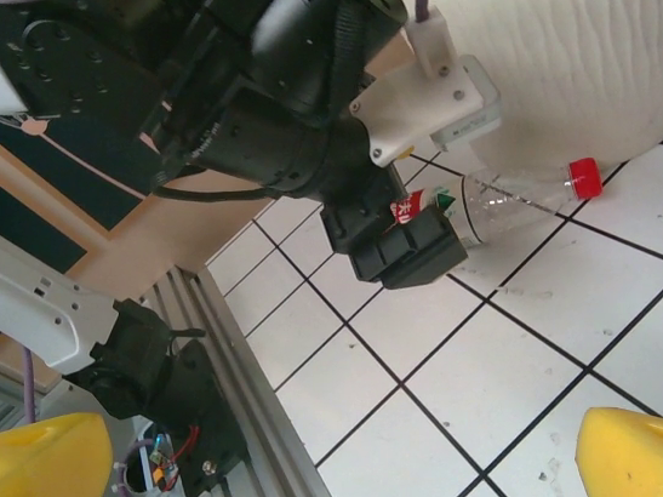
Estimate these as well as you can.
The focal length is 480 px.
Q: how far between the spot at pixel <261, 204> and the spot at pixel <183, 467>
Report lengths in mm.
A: 406
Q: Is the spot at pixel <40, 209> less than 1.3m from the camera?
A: Yep
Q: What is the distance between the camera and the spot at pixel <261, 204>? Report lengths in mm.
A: 747
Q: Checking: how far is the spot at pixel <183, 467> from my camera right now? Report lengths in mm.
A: 453
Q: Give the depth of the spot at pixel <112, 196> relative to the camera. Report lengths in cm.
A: 69.4
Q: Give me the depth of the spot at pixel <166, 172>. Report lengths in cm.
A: 24.0
